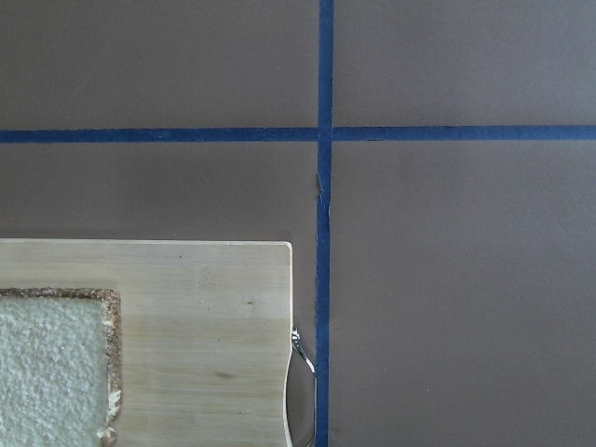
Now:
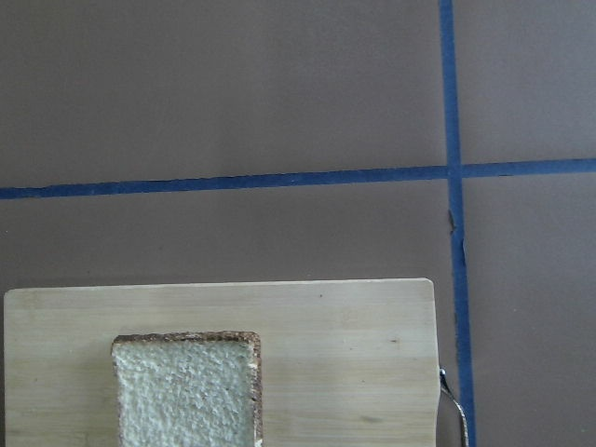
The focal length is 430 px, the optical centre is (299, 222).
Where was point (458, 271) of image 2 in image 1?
[321, 236]
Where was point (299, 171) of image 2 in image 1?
[166, 126]
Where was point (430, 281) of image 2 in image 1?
[289, 245]
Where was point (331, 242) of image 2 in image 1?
[197, 202]
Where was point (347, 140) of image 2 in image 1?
[216, 94]
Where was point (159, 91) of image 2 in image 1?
[19, 31]
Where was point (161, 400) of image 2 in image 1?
[20, 353]
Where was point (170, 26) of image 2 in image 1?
out of view
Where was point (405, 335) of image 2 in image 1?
[262, 297]
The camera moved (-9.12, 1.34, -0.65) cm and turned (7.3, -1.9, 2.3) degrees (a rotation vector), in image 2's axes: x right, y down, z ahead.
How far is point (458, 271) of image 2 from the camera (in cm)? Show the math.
Same point in image 1: (321, 236)
Lens distortion: small
Corrected for the turn = (321, 236) rotated by (-7.3, 1.9, -2.3) degrees = (337, 290)
Parallax in x = 337 - 458 = -121 px
Pixels from centre = 337 - 299 = 38 px
Depth = (focal length × move right - pixels from centre × move ahead) / parallax = (430 × (-9.12) - 38 × (-0.65)) / (-121) = (-3921.6 - (-24.7)) / (-121) = -3896.9 / (-121) = 32.2 cm
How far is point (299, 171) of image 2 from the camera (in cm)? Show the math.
Same point in image 1: (166, 126)
Lens distortion: small
Corrected for the turn = (166, 126) rotated by (-7.3, 1.9, -2.3) degrees = (181, 188)
Parallax in x = 181 - 299 = -118 px
Pixels from centre = 181 - 299 = -118 px
Depth = (focal length × move right - pixels from centre × move ahead) / parallax = (430 × (-9.12) - (-118) × (-0.65)) / (-118) = (-3921.6 - 76.7) / (-118) = -3998.3 / (-118) = 33.9 cm
